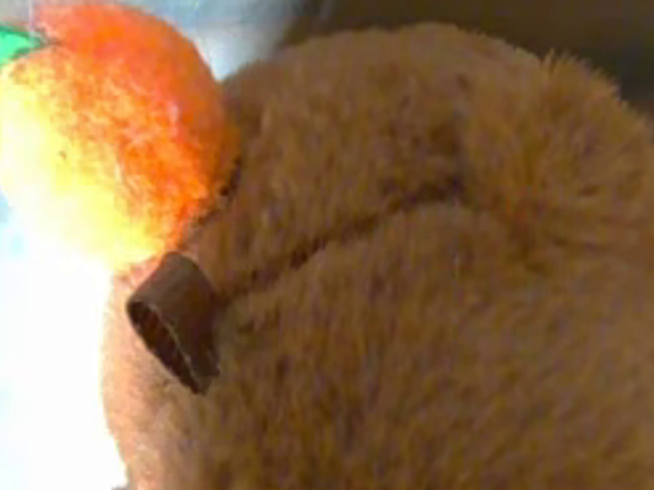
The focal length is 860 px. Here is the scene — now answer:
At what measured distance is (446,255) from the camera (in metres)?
0.065

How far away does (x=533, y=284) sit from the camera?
0.209 ft

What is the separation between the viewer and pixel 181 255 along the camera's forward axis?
0.071 meters

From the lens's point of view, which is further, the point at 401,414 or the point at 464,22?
the point at 464,22

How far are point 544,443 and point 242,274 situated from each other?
2.7cm

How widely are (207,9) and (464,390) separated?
0.070 metres

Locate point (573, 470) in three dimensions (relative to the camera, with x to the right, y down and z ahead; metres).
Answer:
(0.017, 0.016, 0.058)

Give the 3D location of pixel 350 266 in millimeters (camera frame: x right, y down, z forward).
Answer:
(2, 2, 66)

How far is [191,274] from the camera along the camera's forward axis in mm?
69

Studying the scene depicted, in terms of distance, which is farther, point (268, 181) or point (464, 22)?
point (464, 22)

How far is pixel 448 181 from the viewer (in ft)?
0.225

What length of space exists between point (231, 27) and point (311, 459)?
0.223 feet

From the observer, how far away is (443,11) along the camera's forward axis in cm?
10.7

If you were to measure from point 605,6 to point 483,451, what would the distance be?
0.066 meters

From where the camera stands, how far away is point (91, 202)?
7.1 cm

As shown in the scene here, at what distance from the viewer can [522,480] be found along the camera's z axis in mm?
58

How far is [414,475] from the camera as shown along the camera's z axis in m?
0.059

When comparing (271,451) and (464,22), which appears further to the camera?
(464,22)

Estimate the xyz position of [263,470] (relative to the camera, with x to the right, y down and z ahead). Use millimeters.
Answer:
(-5, 16, 63)
